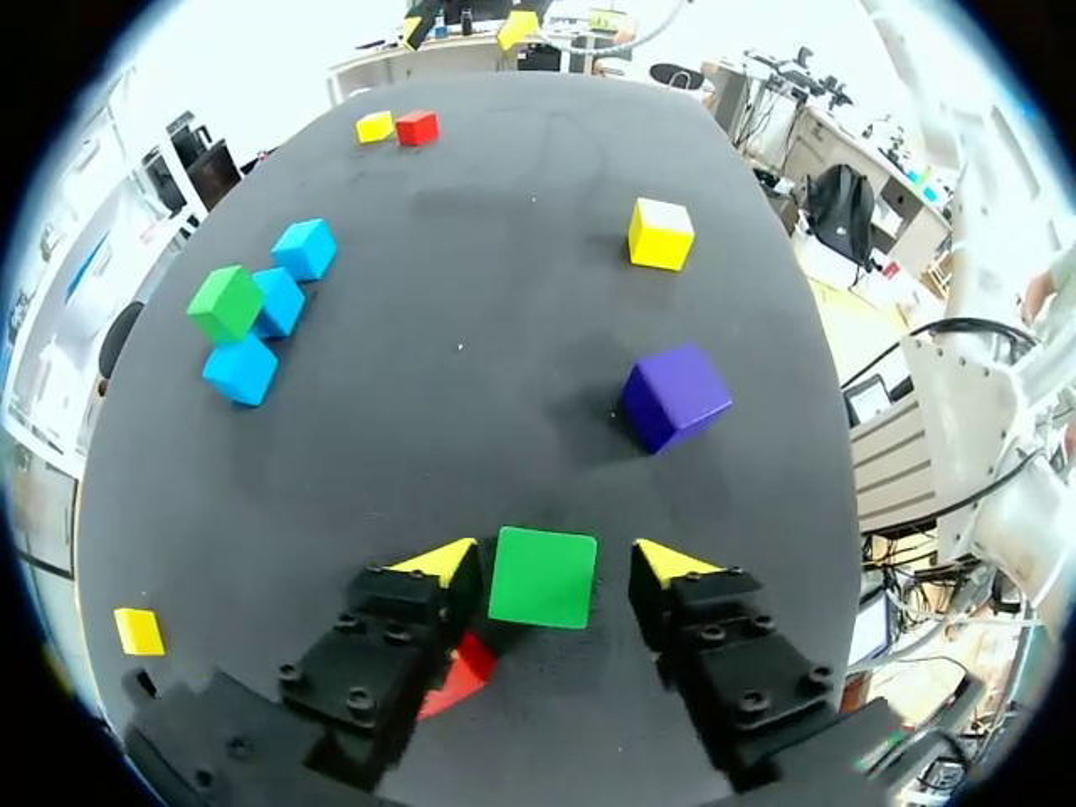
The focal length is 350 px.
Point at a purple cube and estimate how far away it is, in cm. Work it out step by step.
Pixel: (673, 399)
Edges: (648, 356), (692, 432)
Size in the image = √((692 - 648)² + (432 - 356)²) = 88 px
Real size ≈ 3.3 cm
Distance from the camera = focal length · real size / size in the image = 350 · 3.3 / 88 = 13.1 cm
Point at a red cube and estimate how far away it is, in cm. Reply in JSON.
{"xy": [458, 675], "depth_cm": 8.3}
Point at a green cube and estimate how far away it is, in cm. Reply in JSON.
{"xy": [542, 577], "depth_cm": 9.7}
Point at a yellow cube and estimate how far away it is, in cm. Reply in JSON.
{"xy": [659, 232], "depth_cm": 16.8}
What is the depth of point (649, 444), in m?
0.143
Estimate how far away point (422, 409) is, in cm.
15.0
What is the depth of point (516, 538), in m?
0.102
